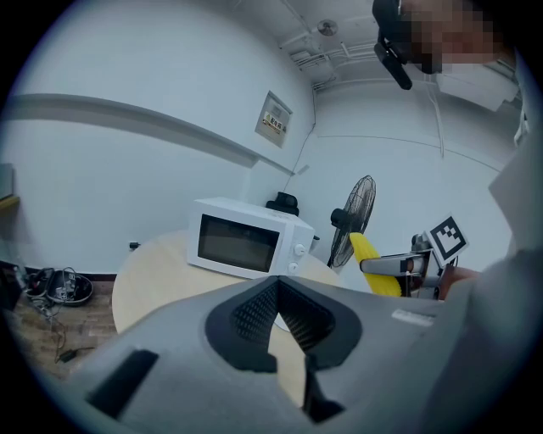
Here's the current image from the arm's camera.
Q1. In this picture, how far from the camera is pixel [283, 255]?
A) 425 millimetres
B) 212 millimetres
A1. A

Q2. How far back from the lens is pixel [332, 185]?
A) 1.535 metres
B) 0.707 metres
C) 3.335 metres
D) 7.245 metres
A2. A

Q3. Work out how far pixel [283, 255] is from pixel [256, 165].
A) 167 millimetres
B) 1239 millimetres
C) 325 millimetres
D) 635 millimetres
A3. B

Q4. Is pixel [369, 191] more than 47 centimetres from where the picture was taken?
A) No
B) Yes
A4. B

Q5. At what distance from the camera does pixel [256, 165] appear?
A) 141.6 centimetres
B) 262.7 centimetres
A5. A

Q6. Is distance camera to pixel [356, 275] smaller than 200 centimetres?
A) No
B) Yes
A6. B

